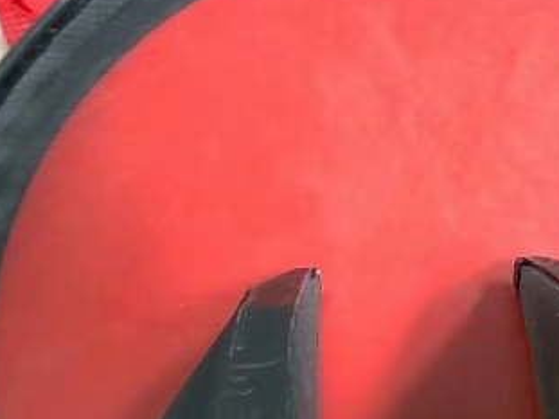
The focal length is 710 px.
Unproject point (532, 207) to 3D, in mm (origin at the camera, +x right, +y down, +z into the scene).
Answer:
(40, 0, 108)

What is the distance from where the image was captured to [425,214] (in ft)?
0.353

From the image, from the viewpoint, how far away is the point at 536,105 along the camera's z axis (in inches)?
4.52

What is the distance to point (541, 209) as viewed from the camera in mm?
107

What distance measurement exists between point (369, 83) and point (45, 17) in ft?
0.175

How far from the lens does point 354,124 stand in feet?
0.375

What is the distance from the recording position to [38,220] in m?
0.108

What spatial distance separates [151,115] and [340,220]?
0.035 meters

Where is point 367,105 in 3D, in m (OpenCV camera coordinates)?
(0.015, -0.017, 0.116)

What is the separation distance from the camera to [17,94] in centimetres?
11.3

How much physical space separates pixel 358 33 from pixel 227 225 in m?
0.042

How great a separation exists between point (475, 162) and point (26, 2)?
92 millimetres

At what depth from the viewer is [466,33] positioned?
12.2 cm

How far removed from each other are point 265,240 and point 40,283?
32 mm

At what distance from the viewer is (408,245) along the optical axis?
0.347 feet

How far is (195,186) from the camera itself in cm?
11.0

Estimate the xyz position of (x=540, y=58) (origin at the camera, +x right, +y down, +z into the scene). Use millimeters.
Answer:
(45, -26, 119)
